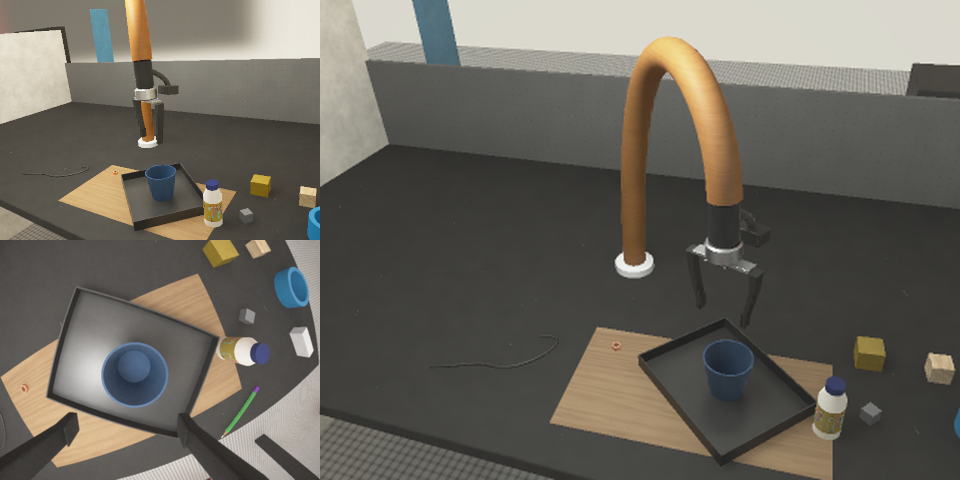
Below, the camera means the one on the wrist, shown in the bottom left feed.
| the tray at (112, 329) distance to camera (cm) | 27.8 |
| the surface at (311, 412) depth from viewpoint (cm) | 147.7 |
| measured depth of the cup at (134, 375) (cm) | 29.1 |
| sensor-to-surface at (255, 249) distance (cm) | 28.3 |
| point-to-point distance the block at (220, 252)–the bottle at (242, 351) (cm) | 18.1 |
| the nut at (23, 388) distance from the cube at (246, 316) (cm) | 47.2 |
